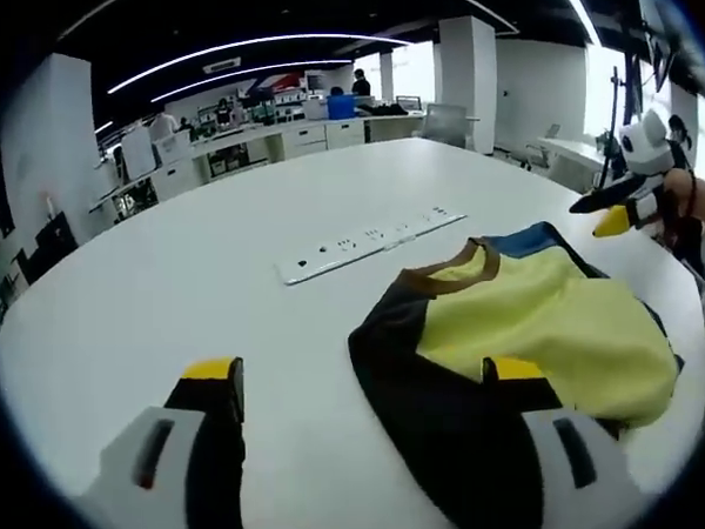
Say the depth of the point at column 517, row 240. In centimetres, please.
It's roughly 28.8 centimetres from the lens.
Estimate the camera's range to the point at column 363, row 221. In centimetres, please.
36.6 centimetres, roughly.
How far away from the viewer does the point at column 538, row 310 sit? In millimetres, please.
Looks like 177 millimetres.
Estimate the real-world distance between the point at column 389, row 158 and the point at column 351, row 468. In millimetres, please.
Roughly 694 millimetres.
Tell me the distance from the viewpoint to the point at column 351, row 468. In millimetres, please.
The depth is 122 millimetres.
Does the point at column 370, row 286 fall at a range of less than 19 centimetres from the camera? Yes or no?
No
